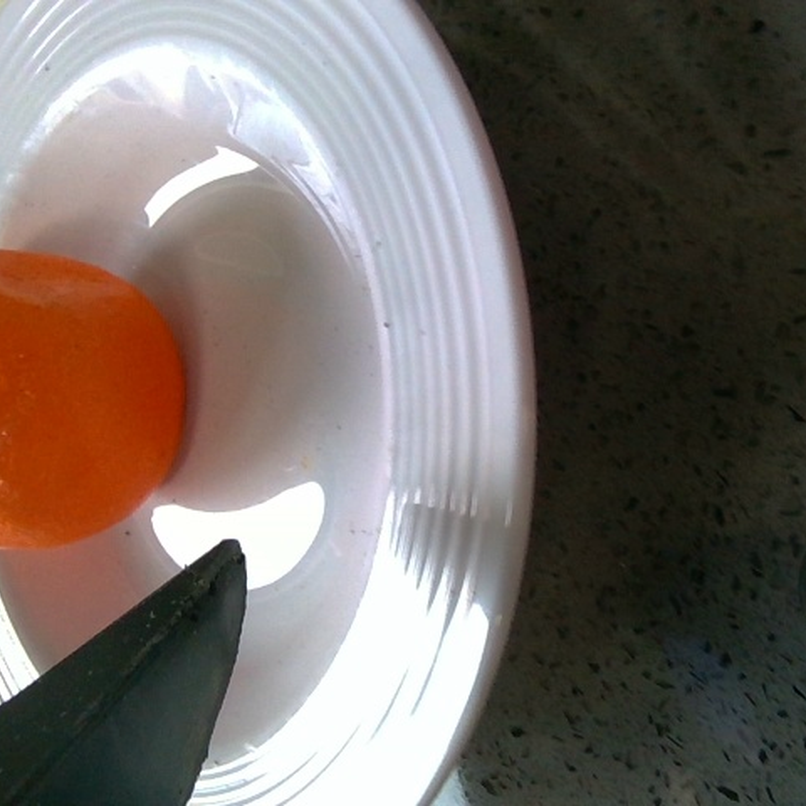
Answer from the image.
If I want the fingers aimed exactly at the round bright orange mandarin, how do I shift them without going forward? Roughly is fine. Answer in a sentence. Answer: Shift 98 millimetres left and 7 millimetres up.
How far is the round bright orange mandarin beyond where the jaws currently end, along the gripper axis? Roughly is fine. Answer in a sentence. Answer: It's 55 millimetres.
